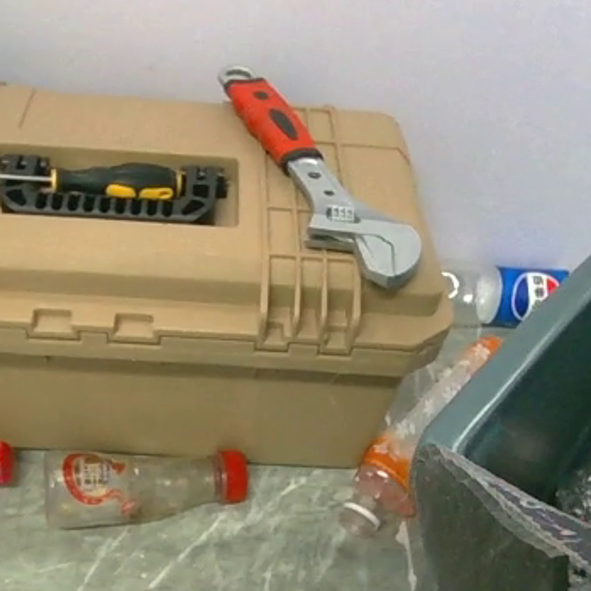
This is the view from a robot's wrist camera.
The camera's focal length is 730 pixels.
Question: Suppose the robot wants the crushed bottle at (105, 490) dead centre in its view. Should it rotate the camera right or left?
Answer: left

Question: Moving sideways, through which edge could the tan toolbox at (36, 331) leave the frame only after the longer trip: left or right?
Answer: right

